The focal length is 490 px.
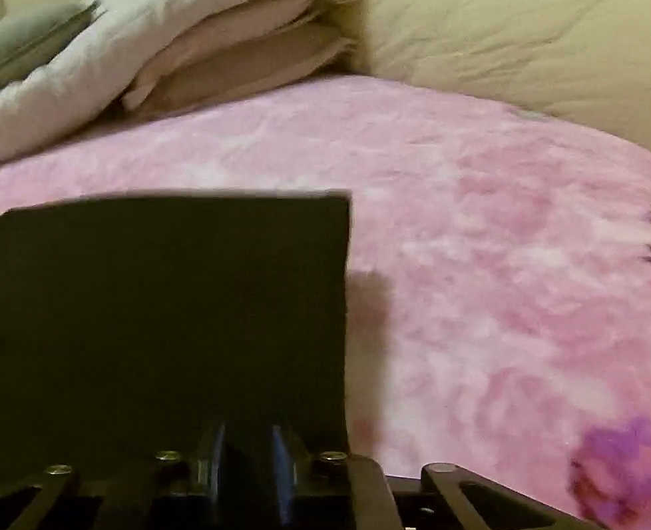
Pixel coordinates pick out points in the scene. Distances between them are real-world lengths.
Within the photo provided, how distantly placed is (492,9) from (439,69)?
14.7 cm

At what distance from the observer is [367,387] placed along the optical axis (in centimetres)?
22.2

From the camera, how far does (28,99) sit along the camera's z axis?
647 mm

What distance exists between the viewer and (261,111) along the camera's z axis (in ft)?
2.42

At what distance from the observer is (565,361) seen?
0.22 meters

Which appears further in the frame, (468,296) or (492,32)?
(492,32)

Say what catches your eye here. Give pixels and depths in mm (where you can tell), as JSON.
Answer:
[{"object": "black garment", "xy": [138, 323]}, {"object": "pink bedspread", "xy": [476, 227], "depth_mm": 356}]

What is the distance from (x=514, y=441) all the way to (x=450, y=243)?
0.17 metres

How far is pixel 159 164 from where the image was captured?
22.86 inches

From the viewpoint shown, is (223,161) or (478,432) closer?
(478,432)

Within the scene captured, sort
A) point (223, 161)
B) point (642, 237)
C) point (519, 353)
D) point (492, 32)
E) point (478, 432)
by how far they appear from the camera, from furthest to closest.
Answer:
point (492, 32), point (223, 161), point (642, 237), point (519, 353), point (478, 432)

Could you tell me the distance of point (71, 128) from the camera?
0.72 meters

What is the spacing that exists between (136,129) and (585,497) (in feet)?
2.53

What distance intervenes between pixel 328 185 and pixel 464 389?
0.928 feet

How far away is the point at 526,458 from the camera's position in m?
0.18

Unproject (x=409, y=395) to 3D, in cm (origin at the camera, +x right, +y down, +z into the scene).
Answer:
(3.8, 5.6, 21.5)

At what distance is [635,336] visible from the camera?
9.10 inches

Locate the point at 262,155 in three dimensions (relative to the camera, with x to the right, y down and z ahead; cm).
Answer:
(-6.9, -12.7, 56.4)
